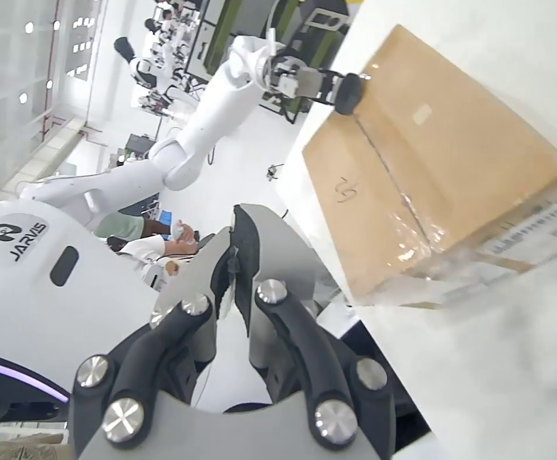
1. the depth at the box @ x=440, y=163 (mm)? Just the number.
305
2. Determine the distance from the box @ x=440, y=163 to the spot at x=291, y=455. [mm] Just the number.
320
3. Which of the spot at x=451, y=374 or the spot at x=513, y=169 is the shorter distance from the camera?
spot at x=513, y=169
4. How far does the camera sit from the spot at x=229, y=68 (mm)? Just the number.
546
